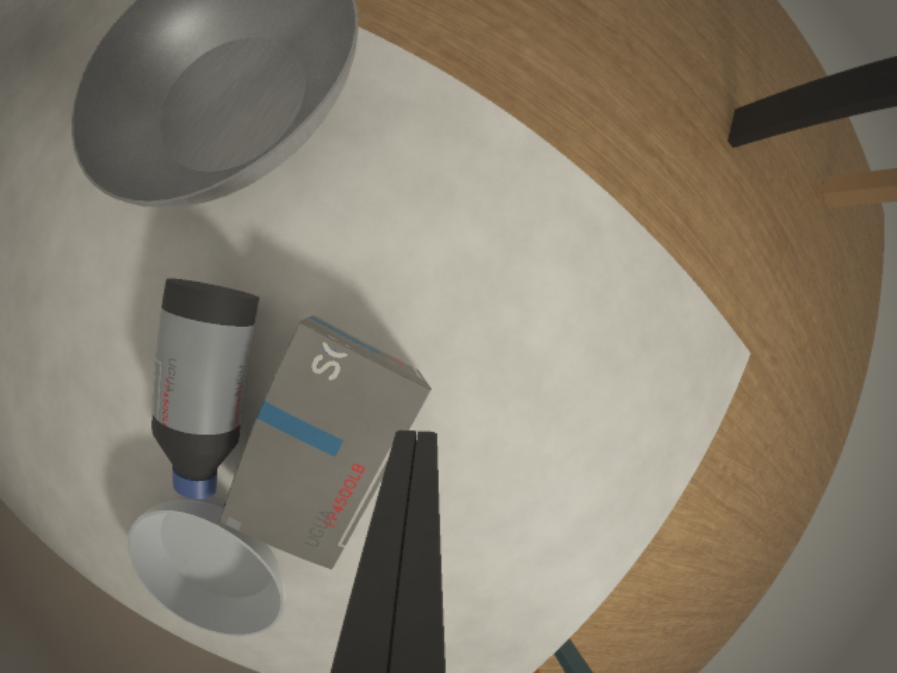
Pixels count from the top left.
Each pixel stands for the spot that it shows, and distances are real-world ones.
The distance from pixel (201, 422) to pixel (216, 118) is 7.4 inches.
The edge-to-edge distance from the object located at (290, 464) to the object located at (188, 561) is 0.6 inches.
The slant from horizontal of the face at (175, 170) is 39°.
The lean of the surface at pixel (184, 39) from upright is 43°.
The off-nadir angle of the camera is 14°.
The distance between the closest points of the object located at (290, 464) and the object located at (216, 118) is 2.9 inches.
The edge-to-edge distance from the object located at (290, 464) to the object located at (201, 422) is 0.3 inches.
